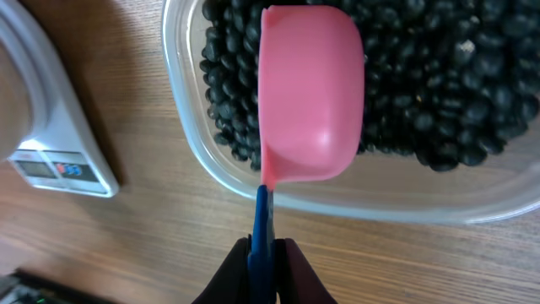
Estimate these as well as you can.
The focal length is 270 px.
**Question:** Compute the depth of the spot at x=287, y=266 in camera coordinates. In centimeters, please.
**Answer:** The camera sees the spot at x=287, y=266 at a depth of 7.2 cm.

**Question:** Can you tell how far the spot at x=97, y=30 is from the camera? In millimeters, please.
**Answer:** Along the camera's viewing axis, the spot at x=97, y=30 is 224 mm out.

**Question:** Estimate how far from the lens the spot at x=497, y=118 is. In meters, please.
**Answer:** The camera is separated from the spot at x=497, y=118 by 0.107 m.

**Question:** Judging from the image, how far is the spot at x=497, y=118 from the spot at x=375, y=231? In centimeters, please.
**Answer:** Between the spot at x=497, y=118 and the spot at x=375, y=231, the distance is 13.4 cm.

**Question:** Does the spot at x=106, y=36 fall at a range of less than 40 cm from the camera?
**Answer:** yes

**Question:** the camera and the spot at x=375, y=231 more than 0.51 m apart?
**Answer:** no

